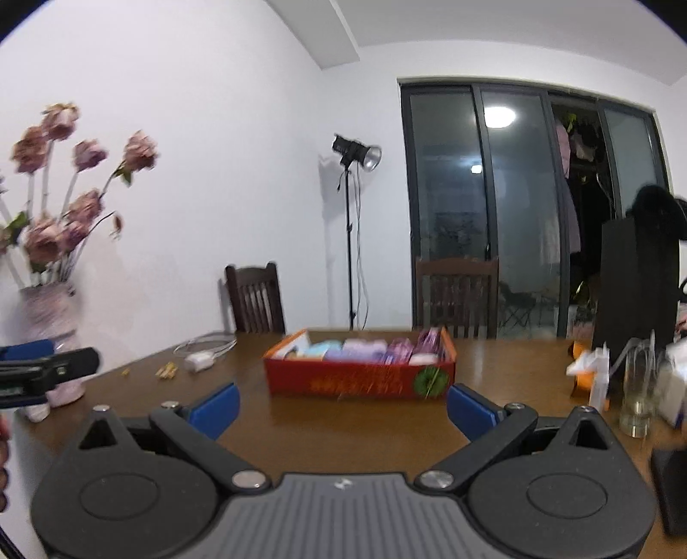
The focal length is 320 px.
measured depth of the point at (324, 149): 2.11 meters
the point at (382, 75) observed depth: 1.93 meters
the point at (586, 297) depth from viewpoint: 2.40 meters
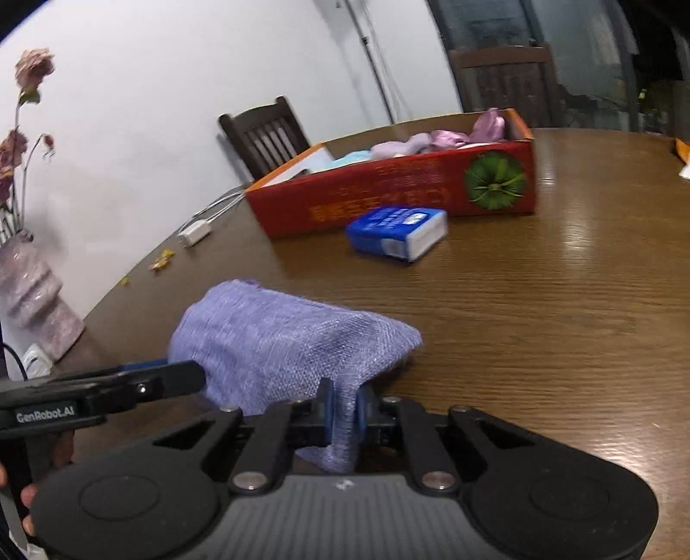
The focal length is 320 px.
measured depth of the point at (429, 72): 1.42 meters
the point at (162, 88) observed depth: 0.63 meters
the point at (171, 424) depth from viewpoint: 0.20 meters
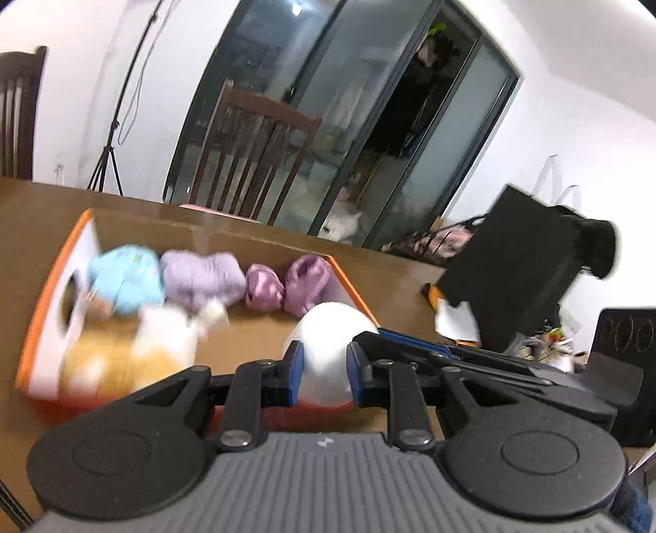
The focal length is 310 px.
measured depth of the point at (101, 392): 0.14 meters
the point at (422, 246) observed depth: 2.17 meters
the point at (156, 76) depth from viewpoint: 1.19 meters
